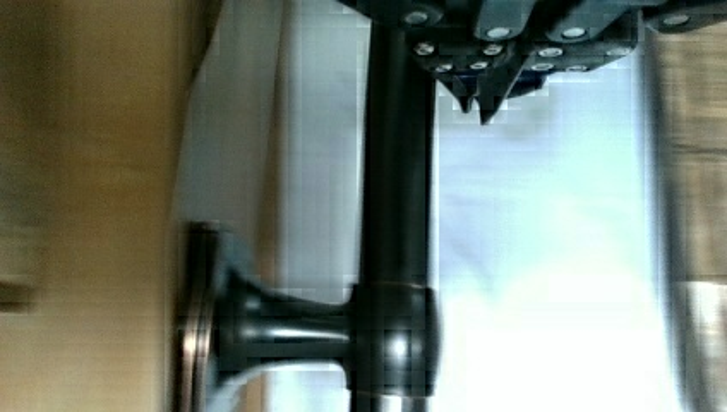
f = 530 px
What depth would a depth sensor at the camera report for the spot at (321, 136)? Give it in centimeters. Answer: 24.1 centimeters
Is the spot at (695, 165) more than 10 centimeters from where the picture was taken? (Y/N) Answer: Y
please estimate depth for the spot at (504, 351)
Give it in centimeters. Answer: 22.2 centimeters
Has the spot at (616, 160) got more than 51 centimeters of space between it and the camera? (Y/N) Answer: N
